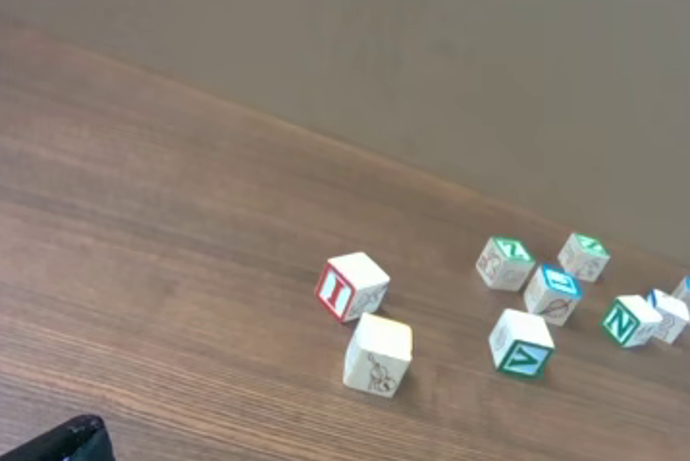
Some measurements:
<question>How wide is the pale wooden cube @ 353,282 from the gripper's point of view?</question>
<answer>43 millimeters.</answer>
<question>Give me the width of the white cube @ 374,361, please.</question>
<answer>32 millimeters.</answer>
<question>The white cube @ 374,361 — depth?</question>
<answer>337 millimeters.</answer>
<question>What's the spatial distance between the pale wooden cube @ 353,282 and the top cube @ 584,255?</question>
<answer>256 millimeters.</answer>
